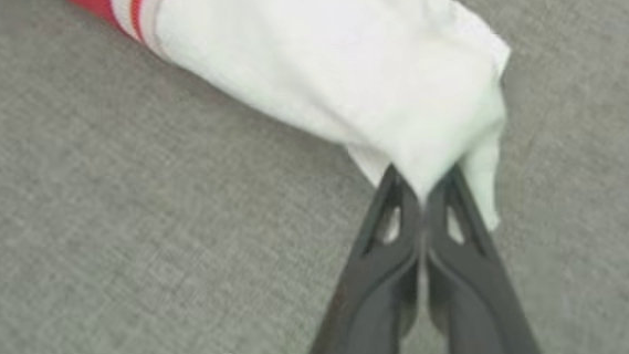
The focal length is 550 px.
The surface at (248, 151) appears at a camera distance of 0.164 meters.
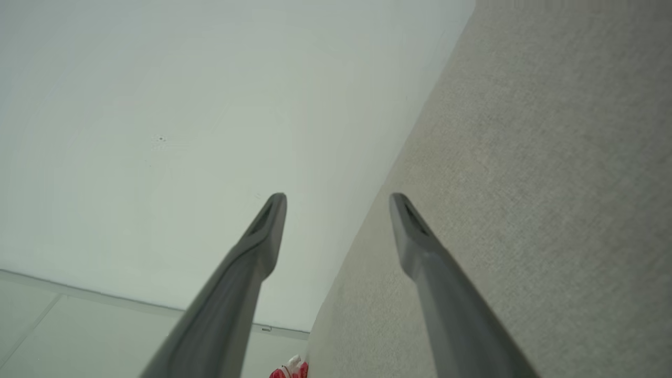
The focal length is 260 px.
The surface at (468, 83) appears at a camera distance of 0.290 meters.
